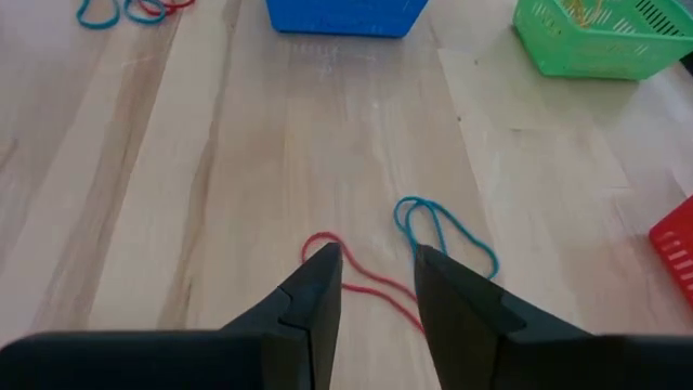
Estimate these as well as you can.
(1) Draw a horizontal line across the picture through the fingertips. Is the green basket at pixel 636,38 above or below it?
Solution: Above.
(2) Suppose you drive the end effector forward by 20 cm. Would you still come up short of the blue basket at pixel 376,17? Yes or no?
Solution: Yes.
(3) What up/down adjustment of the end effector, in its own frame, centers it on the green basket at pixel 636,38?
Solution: Up 78 mm.
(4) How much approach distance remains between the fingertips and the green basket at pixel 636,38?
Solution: 233 mm.
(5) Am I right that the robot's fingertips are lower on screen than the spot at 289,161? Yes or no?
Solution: Yes.
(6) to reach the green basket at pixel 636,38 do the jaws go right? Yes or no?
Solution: Yes.
